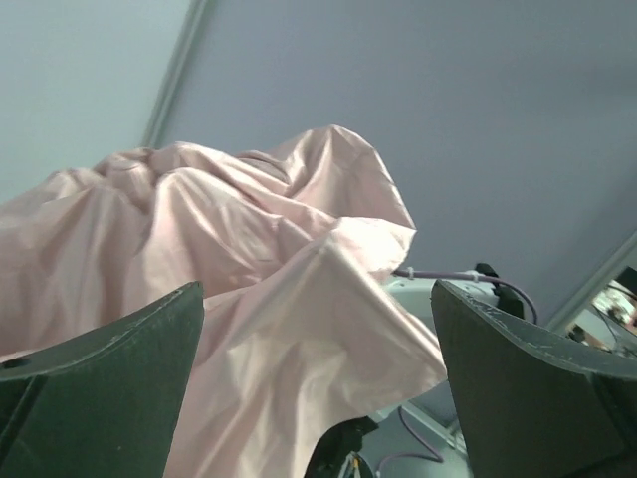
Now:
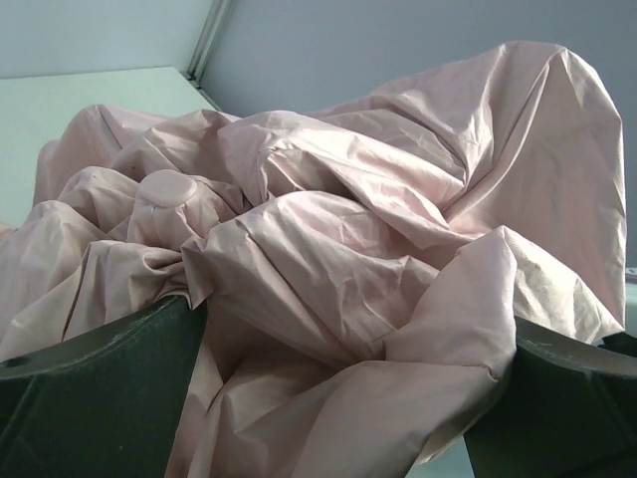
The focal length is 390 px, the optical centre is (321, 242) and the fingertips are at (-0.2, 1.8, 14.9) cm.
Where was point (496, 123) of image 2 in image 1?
[307, 160]
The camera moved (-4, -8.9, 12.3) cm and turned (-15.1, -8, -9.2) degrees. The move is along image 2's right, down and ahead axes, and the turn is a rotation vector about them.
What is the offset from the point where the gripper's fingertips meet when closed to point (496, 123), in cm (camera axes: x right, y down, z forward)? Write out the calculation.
Match in image 1: (307, 160)
Lens distortion: small
With the camera's turn undone = (307, 160) rotated by (15.1, 8, 9.2) degrees = (387, 46)
Disparity in x = 387 − 496 = -109 px
Pixels from centre = 387 − 321 = 66 px
Depth = (focal length × move right − pixels from centre × move ahead) / disparity = (390 × (-4) − 66 × 12.3) / (-109) = (-1560 − 811.8) / (-109) = -2371.8 / (-109) = 21.8 cm
Right of the camera = (x − centre x) × depth / focal length = (496 − 321) × 21.8 / 390 = 9.8 cm
Down from the camera = (y − centre y) × depth / focal length = (123 − 242) × 21.8 / 390 = -6.7 cm
Offset = (right, down, depth) − fingertips = (9.8, -6.7, 21.8) − (-0.2, 1.8, 14.9) = (10.0, -8.5, 6.9) cm
If I closed now, would that point be between the fingertips? no
